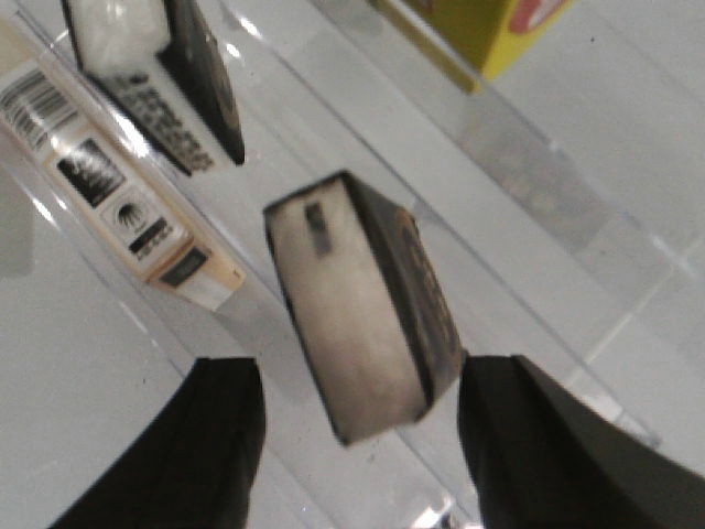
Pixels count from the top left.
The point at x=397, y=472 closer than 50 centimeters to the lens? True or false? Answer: true
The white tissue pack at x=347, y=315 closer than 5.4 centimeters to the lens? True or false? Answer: false
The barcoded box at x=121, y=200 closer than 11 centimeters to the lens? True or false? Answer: false
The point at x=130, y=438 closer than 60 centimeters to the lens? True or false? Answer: true
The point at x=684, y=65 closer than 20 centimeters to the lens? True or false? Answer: false
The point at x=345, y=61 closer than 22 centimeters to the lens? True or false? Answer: false
